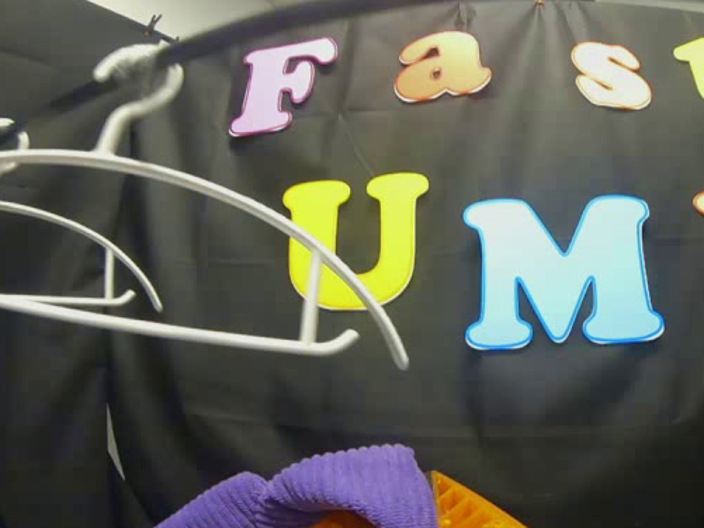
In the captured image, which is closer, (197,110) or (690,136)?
(690,136)

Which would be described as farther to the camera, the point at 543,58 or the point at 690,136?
the point at 543,58

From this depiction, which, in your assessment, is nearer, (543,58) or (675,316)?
(675,316)

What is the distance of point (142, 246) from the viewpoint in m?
1.02

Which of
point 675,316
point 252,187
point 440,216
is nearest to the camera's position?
point 675,316

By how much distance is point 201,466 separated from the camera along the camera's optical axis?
0.81m

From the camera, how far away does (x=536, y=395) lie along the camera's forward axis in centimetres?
67.1

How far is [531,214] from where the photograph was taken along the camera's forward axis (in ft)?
2.57

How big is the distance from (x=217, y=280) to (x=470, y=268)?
0.54 m

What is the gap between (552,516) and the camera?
0.59 metres

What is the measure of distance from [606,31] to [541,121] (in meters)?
0.40

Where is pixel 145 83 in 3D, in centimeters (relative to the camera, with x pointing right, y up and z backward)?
(-13.6, 12.9, -24.5)

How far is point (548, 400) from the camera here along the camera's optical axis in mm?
661

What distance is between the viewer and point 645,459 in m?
0.57

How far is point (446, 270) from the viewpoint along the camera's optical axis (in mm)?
800

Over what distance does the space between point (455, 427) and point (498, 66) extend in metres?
0.88

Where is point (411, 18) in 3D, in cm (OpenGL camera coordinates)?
(13.3, 73.6, -102.3)

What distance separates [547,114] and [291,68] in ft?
2.17

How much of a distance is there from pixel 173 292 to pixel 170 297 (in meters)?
0.01

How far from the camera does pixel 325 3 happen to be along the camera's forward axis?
0.601ft

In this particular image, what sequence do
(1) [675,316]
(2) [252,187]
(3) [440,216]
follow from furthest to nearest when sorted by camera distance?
(2) [252,187] > (3) [440,216] > (1) [675,316]

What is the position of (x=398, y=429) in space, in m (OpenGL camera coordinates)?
(0.073, -0.321, -0.723)

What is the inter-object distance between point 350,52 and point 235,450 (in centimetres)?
107.7
